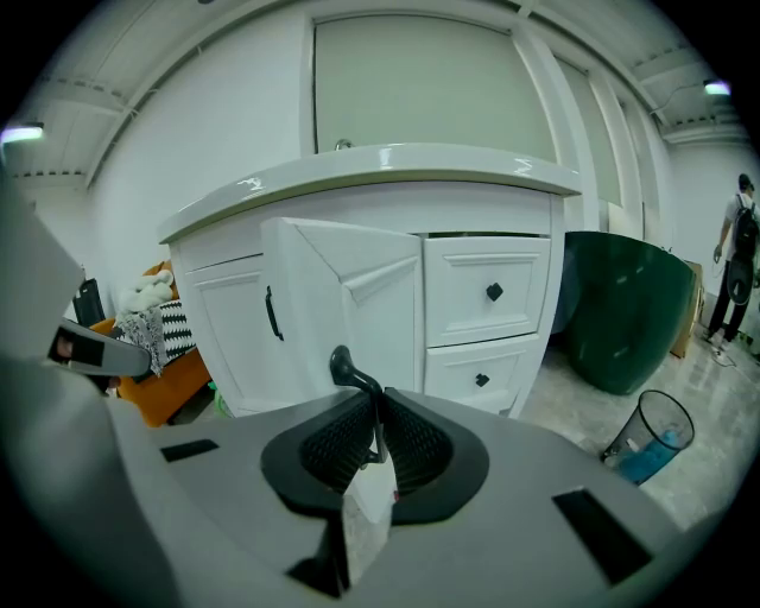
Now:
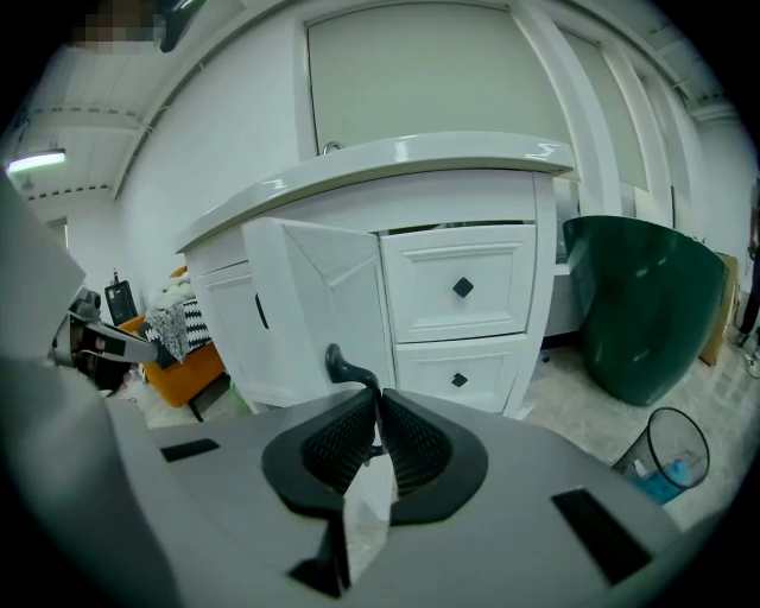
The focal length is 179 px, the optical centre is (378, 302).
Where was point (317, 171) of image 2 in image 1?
[369, 160]
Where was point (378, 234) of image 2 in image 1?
[420, 236]
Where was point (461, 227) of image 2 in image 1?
[491, 236]
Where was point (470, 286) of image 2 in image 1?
[500, 291]
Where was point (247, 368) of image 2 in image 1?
[240, 378]
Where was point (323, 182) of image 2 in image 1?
[374, 172]
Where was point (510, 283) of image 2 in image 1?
[528, 288]
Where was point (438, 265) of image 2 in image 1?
[474, 270]
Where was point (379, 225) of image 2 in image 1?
[423, 226]
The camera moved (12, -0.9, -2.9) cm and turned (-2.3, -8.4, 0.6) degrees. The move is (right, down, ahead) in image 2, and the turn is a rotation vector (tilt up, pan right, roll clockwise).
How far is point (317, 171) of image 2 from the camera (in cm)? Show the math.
Same point in image 1: (369, 160)
Lens distortion: too large to triangulate
Depth by eye: about 25.4 cm
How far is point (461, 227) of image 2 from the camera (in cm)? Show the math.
Same point in image 1: (491, 236)
Lens distortion: too large to triangulate
Depth by eye: about 28.9 cm
